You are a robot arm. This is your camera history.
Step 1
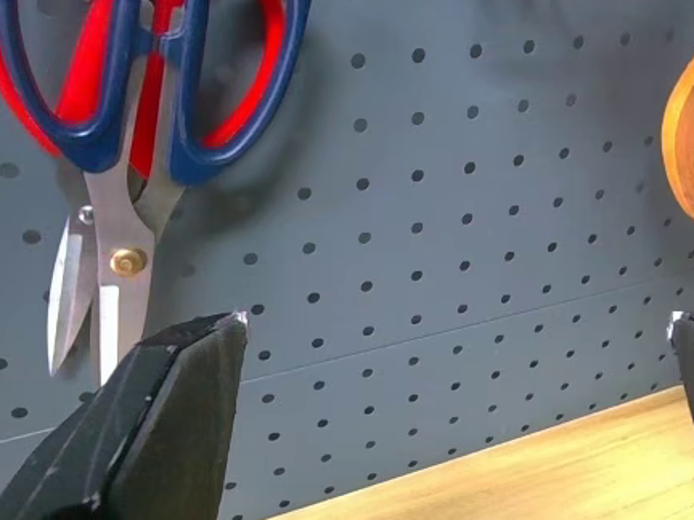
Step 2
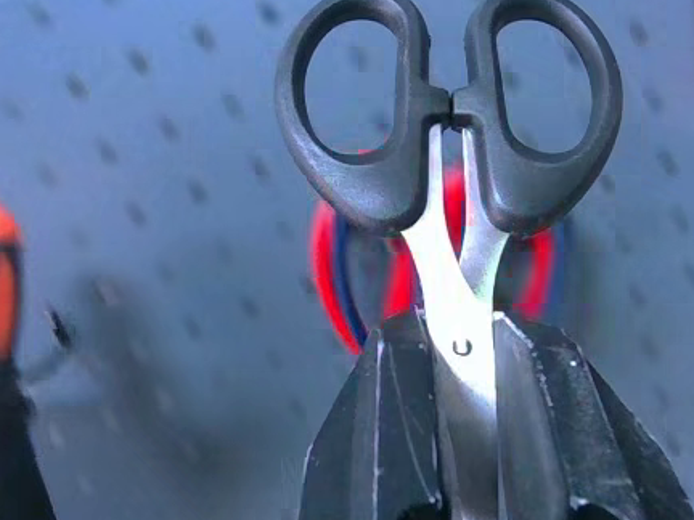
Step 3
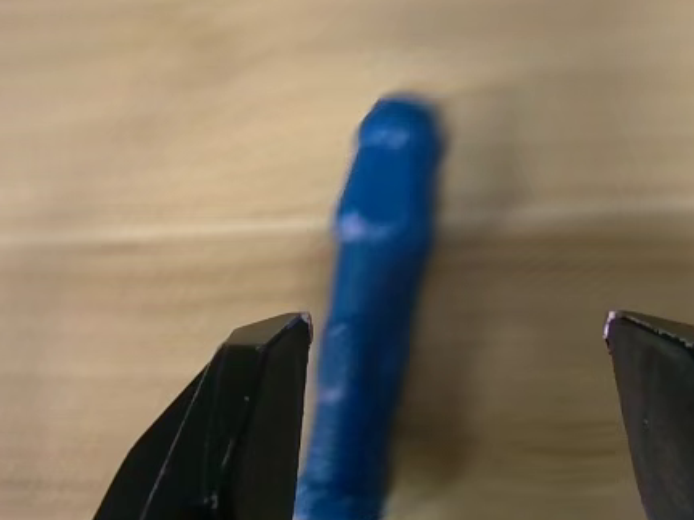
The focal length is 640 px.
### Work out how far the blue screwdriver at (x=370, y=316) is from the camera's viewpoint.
It's roughly 5.1 inches from the lens.

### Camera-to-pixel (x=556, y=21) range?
Close to 5.9 inches.

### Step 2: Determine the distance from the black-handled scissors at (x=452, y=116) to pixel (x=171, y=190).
It's about 6.6 inches.

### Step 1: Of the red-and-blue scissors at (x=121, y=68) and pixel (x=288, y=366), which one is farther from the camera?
Looks like pixel (x=288, y=366).

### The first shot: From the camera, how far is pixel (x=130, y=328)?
Depth: 9.8 inches.

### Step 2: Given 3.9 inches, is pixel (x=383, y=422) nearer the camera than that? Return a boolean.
True

